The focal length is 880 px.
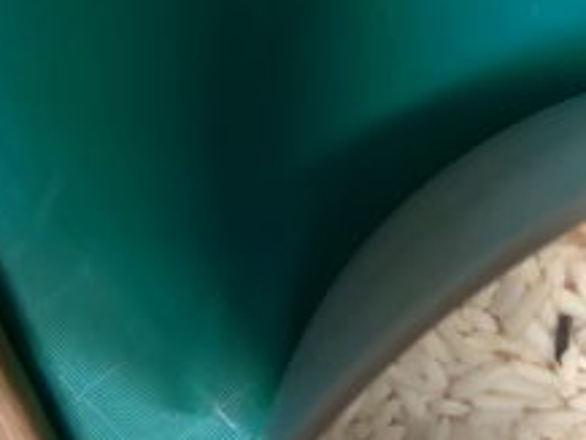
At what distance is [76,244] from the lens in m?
0.105

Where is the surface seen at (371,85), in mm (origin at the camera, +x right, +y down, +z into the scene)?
(9, -15, 101)

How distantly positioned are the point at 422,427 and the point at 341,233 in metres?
0.025

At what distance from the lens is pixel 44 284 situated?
10.7 centimetres

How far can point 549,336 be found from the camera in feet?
0.334

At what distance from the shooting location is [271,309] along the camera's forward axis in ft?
0.361

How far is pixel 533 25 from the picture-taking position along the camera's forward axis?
0.100 meters

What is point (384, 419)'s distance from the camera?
0.104m

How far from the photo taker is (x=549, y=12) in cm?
10.0

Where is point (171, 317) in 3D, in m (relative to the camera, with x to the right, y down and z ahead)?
(-0.015, 0.012, 0.110)

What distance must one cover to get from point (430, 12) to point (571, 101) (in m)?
0.019

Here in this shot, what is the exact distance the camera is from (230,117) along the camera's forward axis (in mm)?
101

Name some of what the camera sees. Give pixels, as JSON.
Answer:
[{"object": "pale grey-green bowl", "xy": [482, 230]}]

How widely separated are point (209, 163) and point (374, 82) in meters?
0.021
